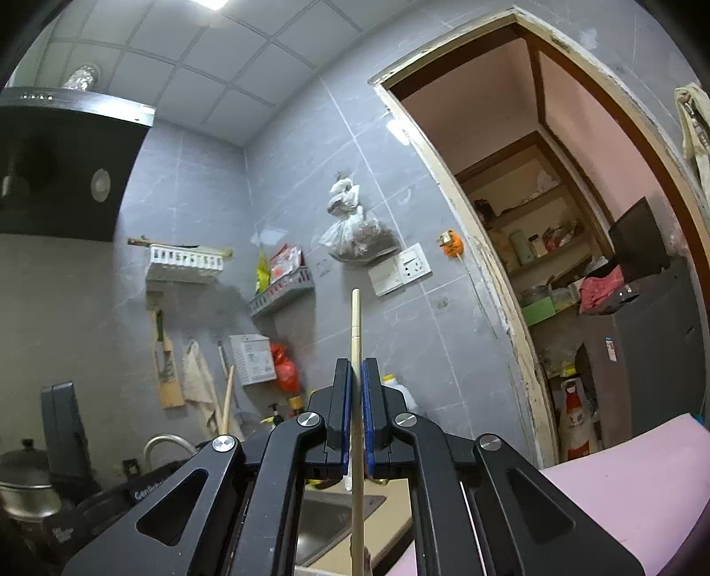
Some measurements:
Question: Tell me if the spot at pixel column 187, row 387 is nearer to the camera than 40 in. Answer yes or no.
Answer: Yes.

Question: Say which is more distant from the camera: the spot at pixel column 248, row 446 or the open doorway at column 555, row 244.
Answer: Probably the open doorway at column 555, row 244.

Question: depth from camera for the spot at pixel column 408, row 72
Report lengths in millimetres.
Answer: Looks like 766 mm.

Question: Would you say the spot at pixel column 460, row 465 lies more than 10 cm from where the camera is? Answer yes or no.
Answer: No.

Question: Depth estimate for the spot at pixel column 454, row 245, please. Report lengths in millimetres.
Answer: 630 mm from the camera.

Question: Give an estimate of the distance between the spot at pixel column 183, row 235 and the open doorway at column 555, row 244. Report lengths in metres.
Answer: Roughly 2.098 m in a straight line.

